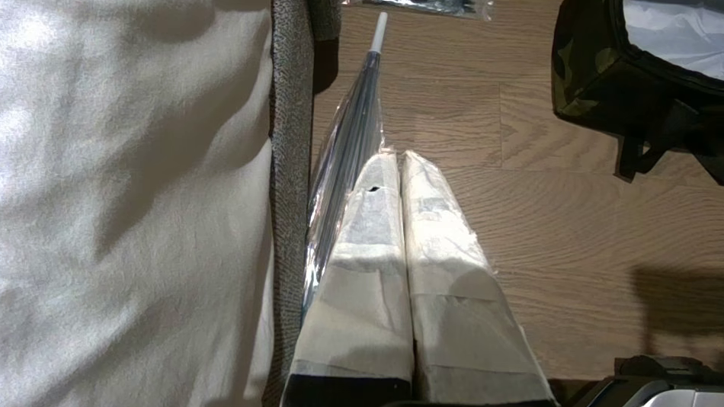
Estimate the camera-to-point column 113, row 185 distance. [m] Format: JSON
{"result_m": 0.155}
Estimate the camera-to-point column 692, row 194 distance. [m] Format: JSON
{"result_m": 0.657}
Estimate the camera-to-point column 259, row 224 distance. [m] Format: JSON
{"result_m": 0.281}
